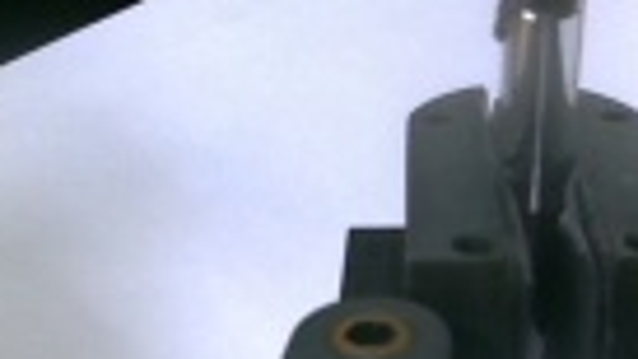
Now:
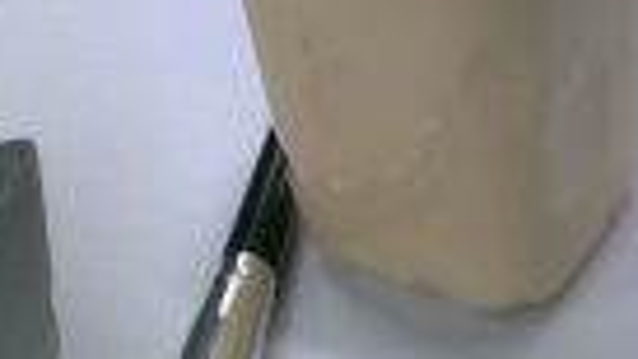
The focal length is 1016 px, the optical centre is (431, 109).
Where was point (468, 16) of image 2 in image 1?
out of view
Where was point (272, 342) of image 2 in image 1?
out of view
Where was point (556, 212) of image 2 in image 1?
out of view
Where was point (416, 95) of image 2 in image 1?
out of view
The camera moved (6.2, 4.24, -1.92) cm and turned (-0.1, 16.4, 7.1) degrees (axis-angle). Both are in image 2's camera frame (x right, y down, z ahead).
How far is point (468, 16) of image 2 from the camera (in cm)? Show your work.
In image 1: out of view, so can't triangulate
Depth by eye ≈ 20.6 cm
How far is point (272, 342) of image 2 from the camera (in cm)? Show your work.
In image 1: out of view, so can't triangulate
Depth by eye ≈ 26.7 cm
